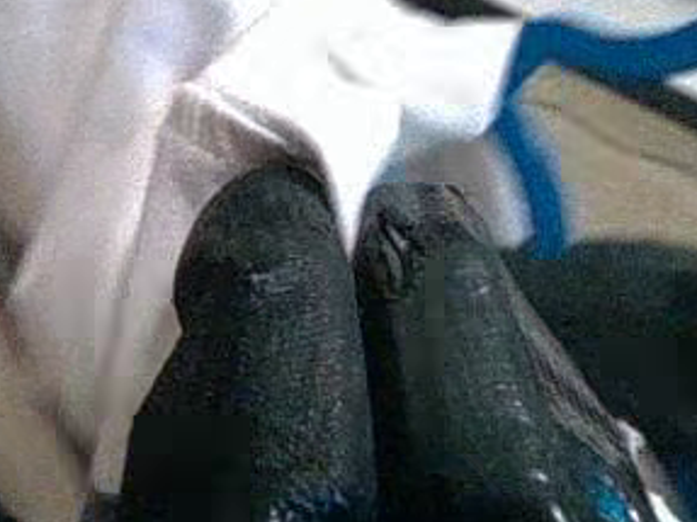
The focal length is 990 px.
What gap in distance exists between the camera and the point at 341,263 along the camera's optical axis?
75 millimetres

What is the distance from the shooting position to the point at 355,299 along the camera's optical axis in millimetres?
74

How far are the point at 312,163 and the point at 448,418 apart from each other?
0.101 ft

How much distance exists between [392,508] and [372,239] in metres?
0.023

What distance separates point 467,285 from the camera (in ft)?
0.240

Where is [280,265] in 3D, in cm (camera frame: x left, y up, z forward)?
(0.5, 0.0, 7.0)

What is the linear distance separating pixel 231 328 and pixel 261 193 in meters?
0.017

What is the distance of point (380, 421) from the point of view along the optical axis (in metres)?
0.067

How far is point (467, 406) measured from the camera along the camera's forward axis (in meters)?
0.064

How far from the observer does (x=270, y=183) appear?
81 millimetres

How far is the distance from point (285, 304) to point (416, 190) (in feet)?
0.073

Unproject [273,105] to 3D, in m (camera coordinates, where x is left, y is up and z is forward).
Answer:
(0.007, 0.015, 0.093)

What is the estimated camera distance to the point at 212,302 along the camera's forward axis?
0.069 m

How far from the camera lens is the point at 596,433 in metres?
0.066

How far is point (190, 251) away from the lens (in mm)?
76

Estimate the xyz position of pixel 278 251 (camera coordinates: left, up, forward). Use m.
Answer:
(0.005, 0.001, 0.072)
